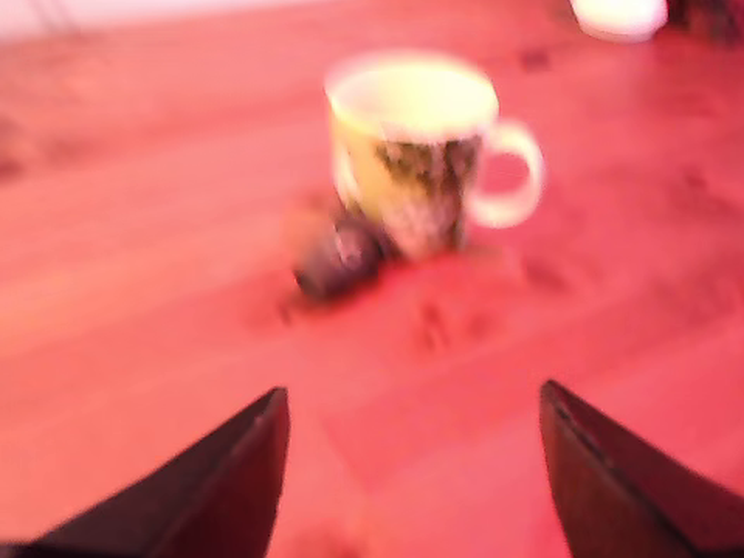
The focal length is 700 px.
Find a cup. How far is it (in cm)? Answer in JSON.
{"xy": [414, 113], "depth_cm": 38.7}
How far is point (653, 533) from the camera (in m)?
0.085
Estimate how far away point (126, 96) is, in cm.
51.0
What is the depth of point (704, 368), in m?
0.312
